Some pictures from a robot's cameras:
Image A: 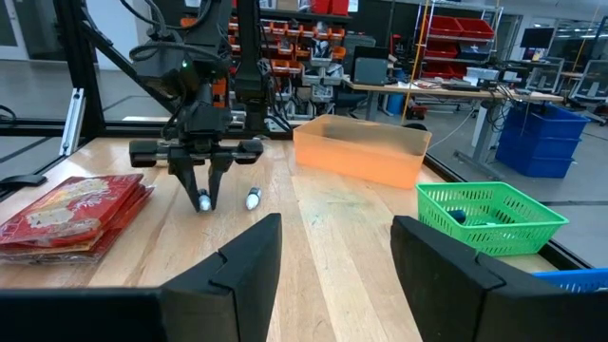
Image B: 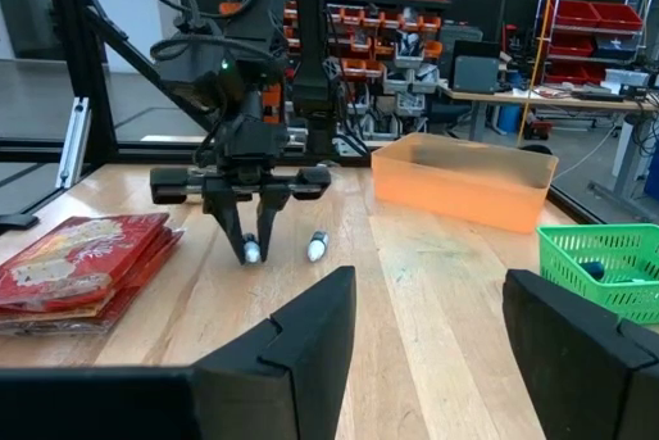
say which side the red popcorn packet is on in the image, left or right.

Left

